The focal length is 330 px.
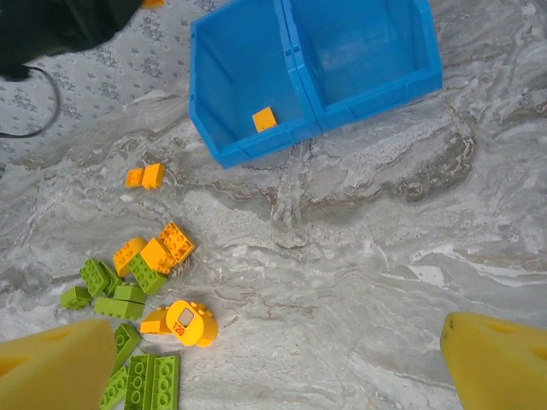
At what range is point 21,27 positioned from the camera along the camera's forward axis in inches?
8.45

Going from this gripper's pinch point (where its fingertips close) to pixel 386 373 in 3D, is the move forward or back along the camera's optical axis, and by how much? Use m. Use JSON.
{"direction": "forward", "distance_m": 0.233}

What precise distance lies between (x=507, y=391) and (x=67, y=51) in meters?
0.317

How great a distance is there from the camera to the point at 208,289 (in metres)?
0.450

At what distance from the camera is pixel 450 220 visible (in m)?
0.359

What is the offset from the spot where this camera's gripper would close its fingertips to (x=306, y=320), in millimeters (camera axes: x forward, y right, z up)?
(286, 35, -96)

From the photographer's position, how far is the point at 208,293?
0.448m

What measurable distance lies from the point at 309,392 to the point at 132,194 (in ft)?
1.442

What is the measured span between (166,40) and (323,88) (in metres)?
0.340

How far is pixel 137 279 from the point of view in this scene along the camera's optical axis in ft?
1.577

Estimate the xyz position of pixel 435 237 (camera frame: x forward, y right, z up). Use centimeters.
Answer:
(35.8, 17.3, -3.4)

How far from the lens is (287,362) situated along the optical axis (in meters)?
0.369

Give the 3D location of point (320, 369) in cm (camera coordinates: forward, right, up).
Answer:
(35.3, 4.8, -17.4)

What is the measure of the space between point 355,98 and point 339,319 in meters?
0.262

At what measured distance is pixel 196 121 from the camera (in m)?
0.444

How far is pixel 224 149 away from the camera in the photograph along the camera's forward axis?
1.530 feet

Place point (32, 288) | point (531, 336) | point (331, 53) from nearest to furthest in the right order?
point (531, 336), point (331, 53), point (32, 288)

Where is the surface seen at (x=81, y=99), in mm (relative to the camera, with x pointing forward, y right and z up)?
(725, -424, 233)

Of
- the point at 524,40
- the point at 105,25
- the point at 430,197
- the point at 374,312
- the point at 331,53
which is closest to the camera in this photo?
the point at 105,25

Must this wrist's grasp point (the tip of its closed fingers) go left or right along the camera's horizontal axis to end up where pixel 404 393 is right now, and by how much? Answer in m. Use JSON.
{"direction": "right", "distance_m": 0.122}

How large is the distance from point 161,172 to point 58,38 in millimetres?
350

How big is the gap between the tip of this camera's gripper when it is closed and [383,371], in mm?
288

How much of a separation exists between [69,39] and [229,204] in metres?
0.293

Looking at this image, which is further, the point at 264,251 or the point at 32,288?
the point at 32,288

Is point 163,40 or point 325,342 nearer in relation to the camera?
point 325,342

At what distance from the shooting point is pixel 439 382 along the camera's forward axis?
306 millimetres

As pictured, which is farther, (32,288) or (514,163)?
(32,288)
